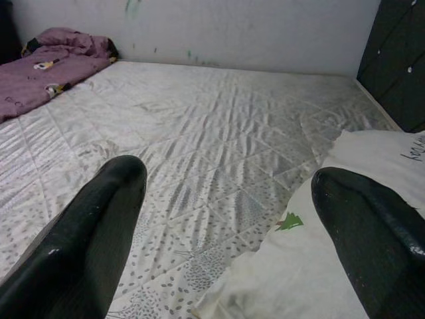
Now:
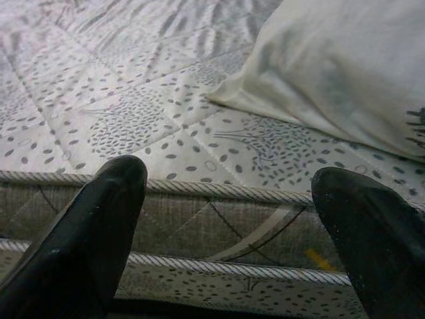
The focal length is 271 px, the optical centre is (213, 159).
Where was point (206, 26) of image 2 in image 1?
[203, 204]
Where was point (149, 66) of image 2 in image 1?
[155, 259]
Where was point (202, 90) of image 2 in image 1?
[190, 296]
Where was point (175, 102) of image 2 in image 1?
[169, 309]
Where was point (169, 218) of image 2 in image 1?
out of view
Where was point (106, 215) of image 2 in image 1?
on the gripper
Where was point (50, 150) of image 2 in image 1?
out of view
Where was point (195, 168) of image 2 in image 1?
out of view
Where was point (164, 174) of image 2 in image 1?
out of view
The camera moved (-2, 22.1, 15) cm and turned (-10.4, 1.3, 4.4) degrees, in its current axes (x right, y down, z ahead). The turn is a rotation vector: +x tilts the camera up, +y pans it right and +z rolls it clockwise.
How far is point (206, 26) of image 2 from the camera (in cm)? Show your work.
Same point in image 1: (203, 204)
Lens distortion: small
With the camera's turn undone = (203, 204) rotated by (10.4, -1.3, -4.4) degrees = (199, 155)
Parallax in y = 155 − 26 = 129 px
Pixels from centre = 155 − 159 = -4 px
Depth = (focal length × move down − pixels from centre × move ahead) ÷ parallax = (271 × 22.1 − (-4) × 15) ÷ 129 = (5989.1 − (-60)) ÷ 129 = 6049.1 ÷ 129 = 46.9 cm
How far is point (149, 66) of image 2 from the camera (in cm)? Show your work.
Same point in image 1: (155, 259)
Lens distortion: small
With the camera's turn undone = (155, 259) rotated by (10.4, -1.3, -4.4) degrees = (157, 211)
Parallax in y = 211 − 66 = 145 px
Pixels from centre = 211 − 159 = 52 px
Depth = (focal length × move down − pixels from centre × move ahead) ÷ parallax = (271 × 22.1 − 52 × 15) ÷ 145 = (5989.1 − 780) ÷ 145 = 5209.1 ÷ 145 = 35.9 cm
